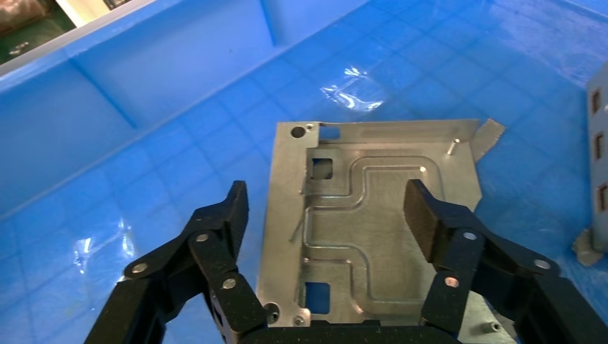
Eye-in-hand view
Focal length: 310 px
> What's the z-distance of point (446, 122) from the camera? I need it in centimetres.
20.4 centimetres
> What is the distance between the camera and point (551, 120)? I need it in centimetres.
21.9 centimetres
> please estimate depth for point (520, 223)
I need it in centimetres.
18.5 centimetres
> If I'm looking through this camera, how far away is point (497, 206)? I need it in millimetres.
192 millimetres
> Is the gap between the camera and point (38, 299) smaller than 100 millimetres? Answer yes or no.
No
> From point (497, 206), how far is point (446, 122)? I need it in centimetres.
6.1 centimetres
